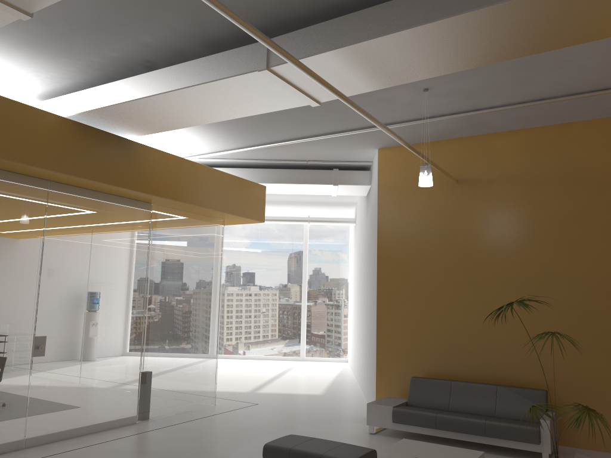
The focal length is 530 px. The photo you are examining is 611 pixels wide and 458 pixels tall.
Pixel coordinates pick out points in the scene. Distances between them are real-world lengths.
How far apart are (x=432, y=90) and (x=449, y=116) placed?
891mm

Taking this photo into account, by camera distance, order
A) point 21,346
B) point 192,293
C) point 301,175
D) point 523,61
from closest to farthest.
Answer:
point 523,61
point 21,346
point 192,293
point 301,175

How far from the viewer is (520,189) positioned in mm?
7859

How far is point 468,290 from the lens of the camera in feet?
26.4

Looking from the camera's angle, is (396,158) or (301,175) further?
(301,175)

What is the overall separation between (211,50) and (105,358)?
14.6 ft

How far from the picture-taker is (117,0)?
4807 millimetres

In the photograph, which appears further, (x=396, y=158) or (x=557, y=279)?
(x=396, y=158)

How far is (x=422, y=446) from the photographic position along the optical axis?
6.34 meters

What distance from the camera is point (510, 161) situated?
7987 millimetres

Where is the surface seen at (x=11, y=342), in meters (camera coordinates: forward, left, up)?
(6.27, 3.48, -1.35)

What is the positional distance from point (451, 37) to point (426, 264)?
4629mm

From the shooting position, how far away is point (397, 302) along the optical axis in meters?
8.63

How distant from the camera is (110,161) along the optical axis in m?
6.99

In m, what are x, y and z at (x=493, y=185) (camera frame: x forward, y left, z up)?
(8.07, -2.86, 0.66)

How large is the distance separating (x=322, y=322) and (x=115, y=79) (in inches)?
459

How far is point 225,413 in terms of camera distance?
339 inches

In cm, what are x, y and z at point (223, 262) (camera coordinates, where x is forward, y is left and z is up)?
(1707, 265, -107)

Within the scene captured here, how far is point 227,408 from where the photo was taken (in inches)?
354

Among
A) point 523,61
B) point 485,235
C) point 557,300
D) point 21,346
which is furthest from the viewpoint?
point 485,235

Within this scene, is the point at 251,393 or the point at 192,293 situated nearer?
the point at 192,293

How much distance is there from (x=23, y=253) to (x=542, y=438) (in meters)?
6.66

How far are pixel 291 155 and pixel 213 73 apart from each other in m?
4.46
